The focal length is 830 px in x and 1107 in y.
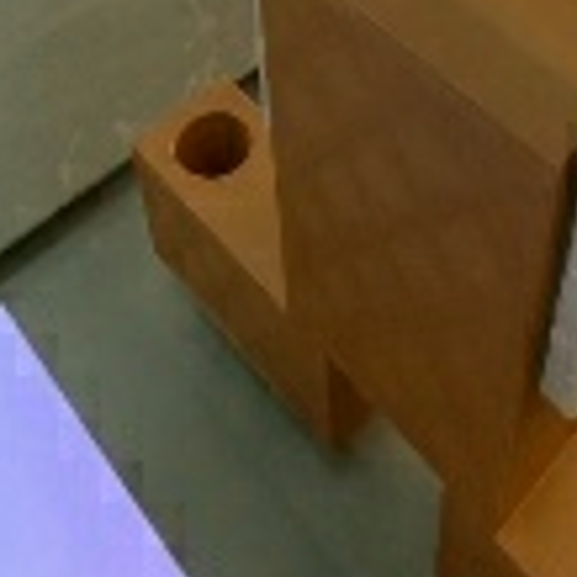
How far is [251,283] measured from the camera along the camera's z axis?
215mm

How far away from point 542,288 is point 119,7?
7.25 inches

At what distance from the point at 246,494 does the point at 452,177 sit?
0.328ft

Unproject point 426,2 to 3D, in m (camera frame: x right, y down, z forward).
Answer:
(0.022, -0.034, 0.134)

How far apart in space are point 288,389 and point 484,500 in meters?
0.063

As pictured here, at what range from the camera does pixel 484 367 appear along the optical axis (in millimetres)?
146

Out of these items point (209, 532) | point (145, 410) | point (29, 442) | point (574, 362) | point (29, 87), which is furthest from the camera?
point (29, 87)

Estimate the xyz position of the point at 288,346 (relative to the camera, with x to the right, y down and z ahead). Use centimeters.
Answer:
(0.0, 1.1, 21.2)

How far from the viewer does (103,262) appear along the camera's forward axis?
25.9cm

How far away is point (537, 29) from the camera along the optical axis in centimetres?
12.9

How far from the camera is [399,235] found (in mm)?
150

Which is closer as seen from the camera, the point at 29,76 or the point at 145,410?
the point at 145,410

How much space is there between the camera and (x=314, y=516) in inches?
7.97

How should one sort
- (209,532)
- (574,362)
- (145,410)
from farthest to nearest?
1. (145,410)
2. (209,532)
3. (574,362)

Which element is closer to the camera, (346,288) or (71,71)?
(346,288)

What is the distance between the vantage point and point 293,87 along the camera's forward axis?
0.159m

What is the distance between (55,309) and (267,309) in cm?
7.2

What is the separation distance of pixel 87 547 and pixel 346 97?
73 millimetres

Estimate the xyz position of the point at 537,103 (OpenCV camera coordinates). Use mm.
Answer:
(36, -20, 120)

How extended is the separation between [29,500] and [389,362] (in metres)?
0.073

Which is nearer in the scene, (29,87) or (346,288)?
(346,288)

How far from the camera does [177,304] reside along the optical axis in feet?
0.806

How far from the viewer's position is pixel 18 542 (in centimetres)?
14.5
